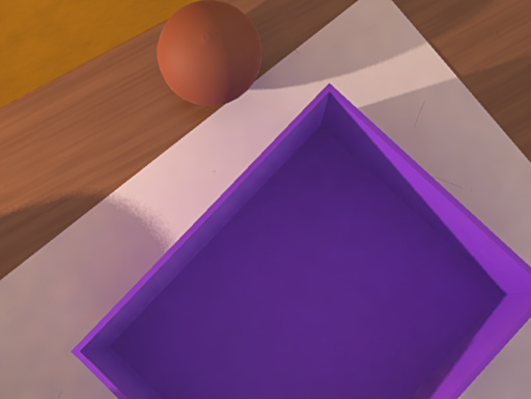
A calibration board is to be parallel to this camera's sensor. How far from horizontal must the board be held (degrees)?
8

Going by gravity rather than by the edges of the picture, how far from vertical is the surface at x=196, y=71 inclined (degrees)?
53

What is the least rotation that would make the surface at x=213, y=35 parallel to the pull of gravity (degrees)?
82

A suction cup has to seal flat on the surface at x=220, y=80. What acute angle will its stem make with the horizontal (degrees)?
41

